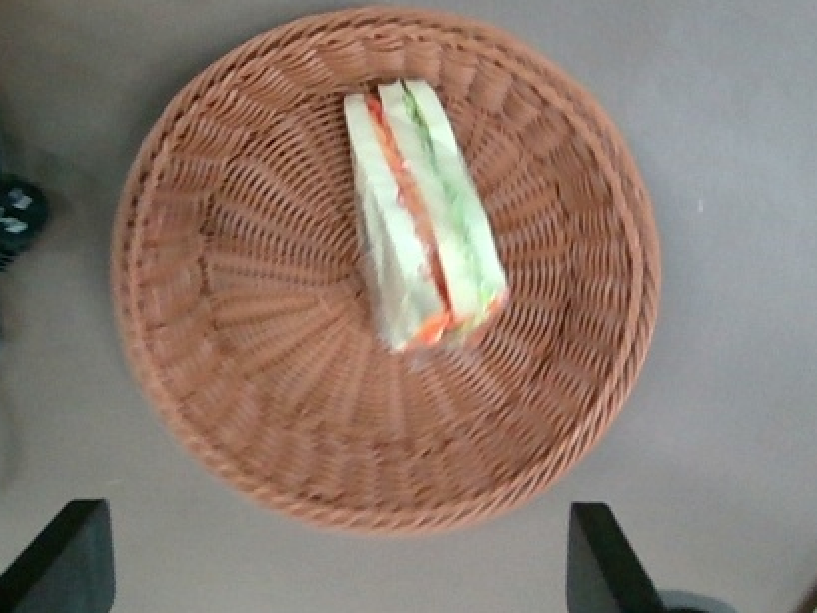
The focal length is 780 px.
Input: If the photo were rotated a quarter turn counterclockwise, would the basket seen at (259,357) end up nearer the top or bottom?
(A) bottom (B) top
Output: A
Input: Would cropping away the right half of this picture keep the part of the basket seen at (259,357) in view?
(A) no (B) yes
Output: B
